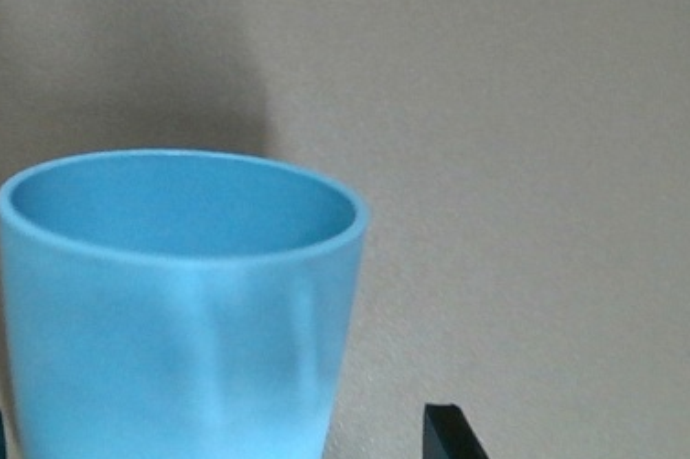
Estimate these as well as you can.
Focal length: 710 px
### How far off are the gripper fingertips from the light-blue cup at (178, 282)? (in centimetres) Return JSON.
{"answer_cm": 5.7}

